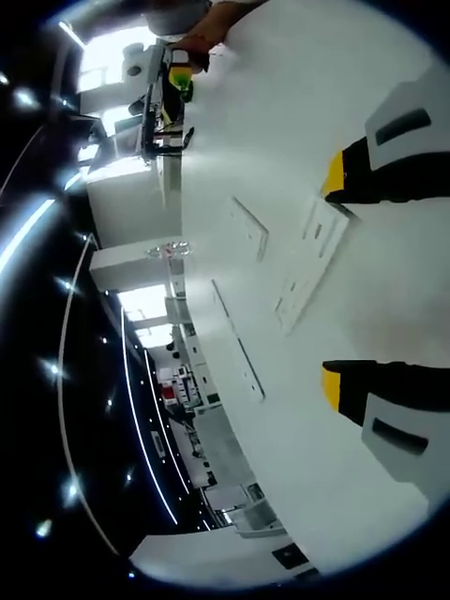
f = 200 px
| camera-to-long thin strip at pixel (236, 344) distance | 396 millimetres |
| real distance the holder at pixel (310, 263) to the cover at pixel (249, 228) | 112 millimetres |
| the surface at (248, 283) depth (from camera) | 290 millimetres |
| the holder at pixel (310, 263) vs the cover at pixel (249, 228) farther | The cover |
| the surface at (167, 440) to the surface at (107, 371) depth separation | 1225 millimetres |
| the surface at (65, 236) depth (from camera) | 2687 millimetres |
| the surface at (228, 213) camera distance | 303 millimetres |
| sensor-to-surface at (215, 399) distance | 2004 millimetres |
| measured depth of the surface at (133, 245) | 3998 millimetres |
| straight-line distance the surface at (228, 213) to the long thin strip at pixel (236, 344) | 255 millimetres |
